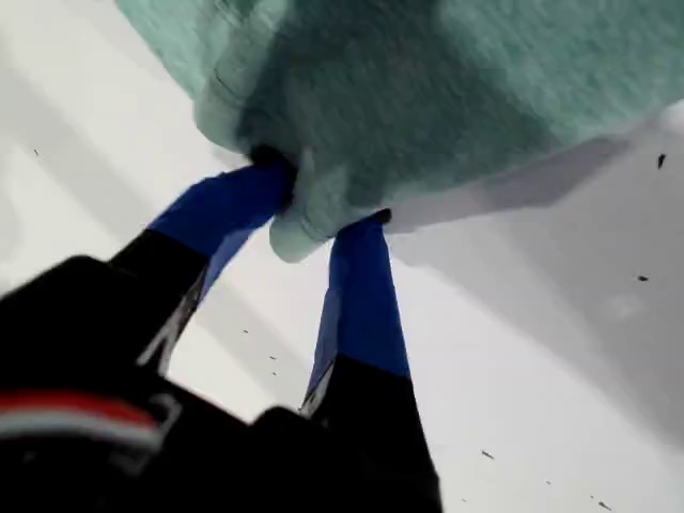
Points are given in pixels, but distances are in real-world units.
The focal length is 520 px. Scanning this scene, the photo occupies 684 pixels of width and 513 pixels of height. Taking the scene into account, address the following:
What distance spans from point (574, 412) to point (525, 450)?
0.03 meters

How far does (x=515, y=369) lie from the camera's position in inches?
6.44

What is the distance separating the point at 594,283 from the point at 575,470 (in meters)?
0.08

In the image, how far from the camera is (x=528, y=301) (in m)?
0.15

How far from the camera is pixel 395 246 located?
0.522 ft

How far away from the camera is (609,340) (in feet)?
0.46

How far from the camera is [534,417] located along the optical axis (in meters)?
0.17

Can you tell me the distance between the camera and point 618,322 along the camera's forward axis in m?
0.14

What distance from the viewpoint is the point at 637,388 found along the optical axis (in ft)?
0.48

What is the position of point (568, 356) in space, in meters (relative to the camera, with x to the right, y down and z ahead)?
(0.066, 0.029, 0.151)

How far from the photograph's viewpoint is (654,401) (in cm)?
14.6

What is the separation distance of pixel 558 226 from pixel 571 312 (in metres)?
0.03

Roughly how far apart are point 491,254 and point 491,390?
0.180 feet

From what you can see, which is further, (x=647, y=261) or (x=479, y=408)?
(x=479, y=408)

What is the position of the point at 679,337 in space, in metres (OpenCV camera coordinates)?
(0.084, 0.020, 0.131)

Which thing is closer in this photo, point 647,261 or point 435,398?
point 647,261

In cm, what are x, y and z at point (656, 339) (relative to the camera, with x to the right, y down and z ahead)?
(8.1, 2.1, 13.4)

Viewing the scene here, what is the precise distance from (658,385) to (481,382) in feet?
0.17

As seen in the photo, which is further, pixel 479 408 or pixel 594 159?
pixel 479 408

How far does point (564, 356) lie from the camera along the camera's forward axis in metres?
0.15
